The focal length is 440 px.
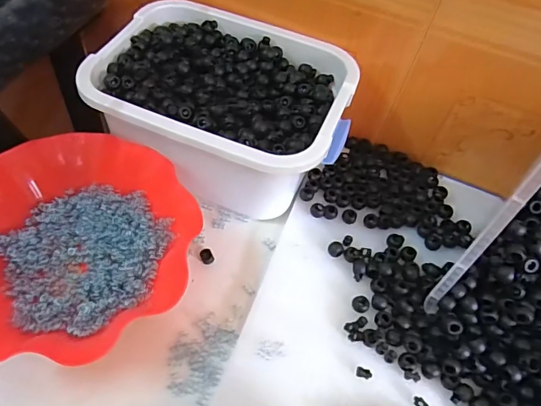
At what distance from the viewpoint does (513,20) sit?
15.75 inches

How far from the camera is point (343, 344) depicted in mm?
405

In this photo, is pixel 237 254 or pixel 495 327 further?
pixel 237 254

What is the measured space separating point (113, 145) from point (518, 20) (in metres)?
0.39

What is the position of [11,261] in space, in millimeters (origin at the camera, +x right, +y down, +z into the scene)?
(-245, 55, 399)

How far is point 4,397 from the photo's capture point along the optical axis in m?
0.35

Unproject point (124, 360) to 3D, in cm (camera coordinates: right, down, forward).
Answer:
(-12.9, 13.9, 38.1)

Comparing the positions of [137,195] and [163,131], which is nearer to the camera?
[163,131]

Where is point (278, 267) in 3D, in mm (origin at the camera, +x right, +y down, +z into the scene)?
(7, 64, 443)

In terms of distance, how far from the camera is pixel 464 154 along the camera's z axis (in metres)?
0.53

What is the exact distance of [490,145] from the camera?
20.35 inches

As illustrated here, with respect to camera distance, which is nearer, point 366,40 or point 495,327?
point 495,327

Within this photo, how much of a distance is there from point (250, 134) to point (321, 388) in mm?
231

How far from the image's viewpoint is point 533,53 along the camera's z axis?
1.334 feet

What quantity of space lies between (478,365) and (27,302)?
1.300 feet

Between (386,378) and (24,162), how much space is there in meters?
0.40

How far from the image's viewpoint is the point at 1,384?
356 mm

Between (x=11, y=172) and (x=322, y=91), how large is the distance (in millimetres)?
324

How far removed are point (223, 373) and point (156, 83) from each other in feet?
0.94

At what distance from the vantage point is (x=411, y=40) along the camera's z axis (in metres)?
0.45

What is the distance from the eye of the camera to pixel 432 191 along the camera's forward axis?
51.4cm
